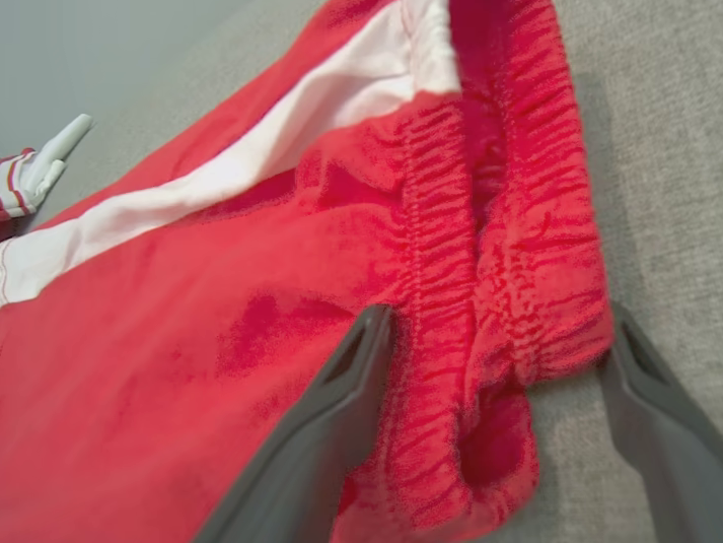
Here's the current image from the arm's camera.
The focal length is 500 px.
Depth-wise, of the spot at pixel (565, 425) and the spot at pixel (121, 410), the nearer is the spot at pixel (565, 425).
Looking through the camera, the spot at pixel (208, 208) is about 17.9 centimeters away.
The segment joining the spot at pixel (121, 410) and the spot at pixel (644, 490) has a length of 14.8 centimeters.
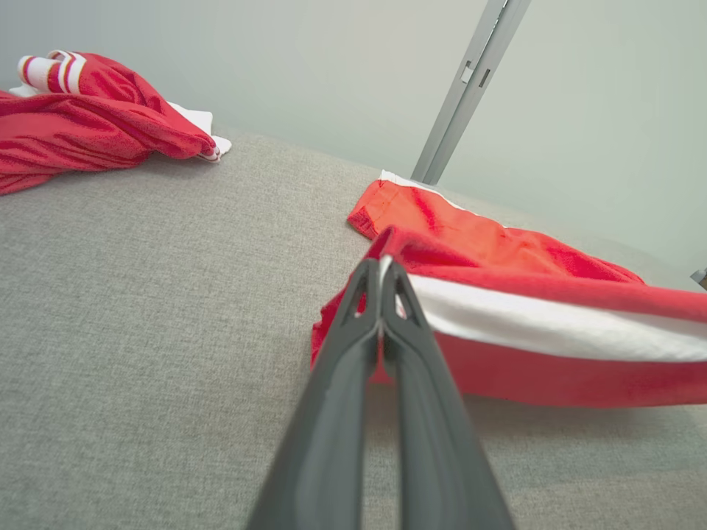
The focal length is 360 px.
Depth-wise, of the spot at pixel (183, 405) and the spot at pixel (36, 112), the nearer is the spot at pixel (183, 405).
Looking through the camera, the spot at pixel (235, 234) is about 25.6 centimeters away.
The segment joining the spot at pixel (36, 112) and the spot at pixel (235, 234) has a length of 15.1 centimeters.
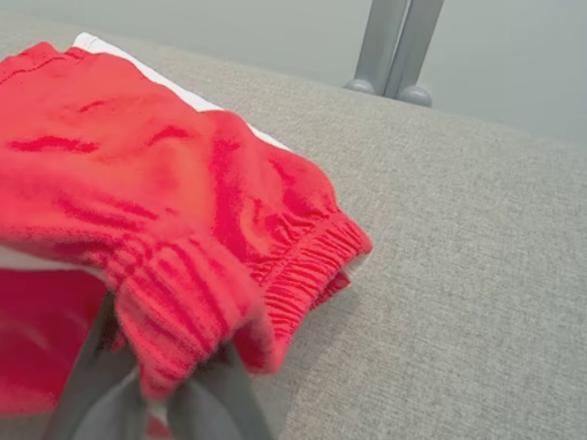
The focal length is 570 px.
Depth-wise, of the spot at pixel (537, 358) and the spot at pixel (331, 142), the nearer is the spot at pixel (537, 358).
Looking through the camera, the spot at pixel (404, 91) is about 70.3 centimeters away.
The segment joining the spot at pixel (404, 91) and the spot at pixel (537, 358) has a length of 50.4 centimeters.
